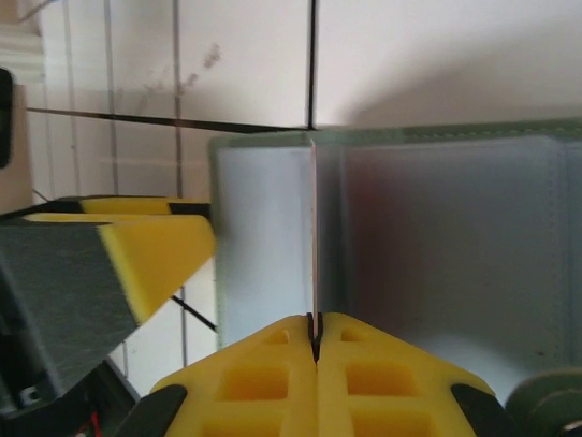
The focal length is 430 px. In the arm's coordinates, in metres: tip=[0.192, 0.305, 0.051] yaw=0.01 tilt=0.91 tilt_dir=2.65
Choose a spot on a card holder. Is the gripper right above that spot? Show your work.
Card holder: pixel (480, 244)
Where the gripper would land: (414, 300)
Gap right in the image ≈ 0.019 m
Gap up in the image ≈ 0.019 m
Image right, in the arm's axes = (cos(yaw), sin(yaw)) = (cos(0.01), sin(0.01)) = (1.000, 0.010)
Image up, in the arm's axes = (-sin(yaw), cos(yaw)) = (-0.010, 1.000)
Move = gap right × image right + gap up × image up = 0.019 × (1.000, 0.010) + 0.019 × (-0.010, 1.000) = (0.019, 0.019) m
Target = tip + move = (0.192, 0.305) + (0.019, 0.019) = (0.211, 0.324) m
Distance to move = √(0.019² + 0.019²) = 0.027 m
Lined up (within 0.02 m)? 0.027 ≥ 0.02, so no
